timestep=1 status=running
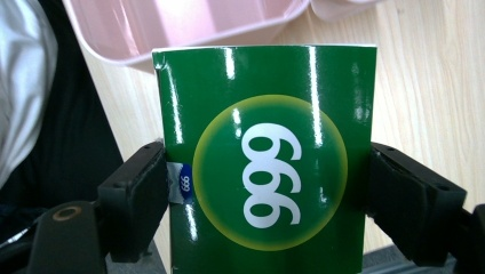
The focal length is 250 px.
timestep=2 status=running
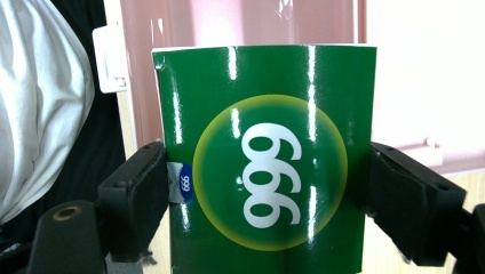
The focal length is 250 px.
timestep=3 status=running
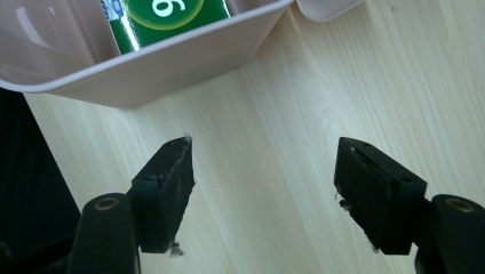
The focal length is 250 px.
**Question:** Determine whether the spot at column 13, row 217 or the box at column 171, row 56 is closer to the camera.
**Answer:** In the depth comparison of the spot at column 13, row 217 and the box at column 171, row 56, the closer one is the box at column 171, row 56.

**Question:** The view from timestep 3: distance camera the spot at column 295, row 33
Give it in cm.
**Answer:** The estimated depth of the spot at column 295, row 33 from the camera is 25cm.

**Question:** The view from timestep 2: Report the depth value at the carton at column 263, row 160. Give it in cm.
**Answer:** The image puts the carton at column 263, row 160 at a depth of 8cm.

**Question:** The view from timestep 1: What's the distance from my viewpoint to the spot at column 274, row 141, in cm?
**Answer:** The scene depth at the spot at column 274, row 141 is 8cm.

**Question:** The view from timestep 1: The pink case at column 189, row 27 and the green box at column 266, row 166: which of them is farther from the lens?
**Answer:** Given the pink case at column 189, row 27 and the green box at column 266, row 166, the farther one from the lens is the pink case.

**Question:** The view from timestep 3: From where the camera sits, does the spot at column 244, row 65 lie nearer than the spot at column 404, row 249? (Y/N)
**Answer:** N

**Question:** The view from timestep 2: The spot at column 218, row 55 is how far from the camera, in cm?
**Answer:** The spot at column 218, row 55 appears at a camera distance of 7cm.

